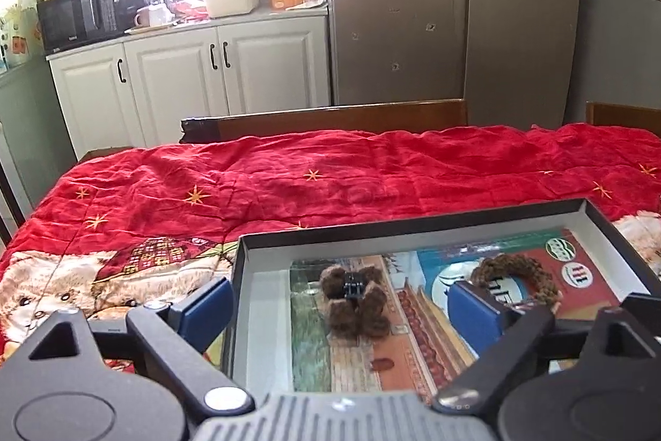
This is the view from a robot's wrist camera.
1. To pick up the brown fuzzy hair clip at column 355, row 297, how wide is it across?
4.0 centimetres.
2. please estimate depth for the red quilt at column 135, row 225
38.2 centimetres.
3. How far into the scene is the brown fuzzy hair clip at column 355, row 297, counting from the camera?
25.6 centimetres.
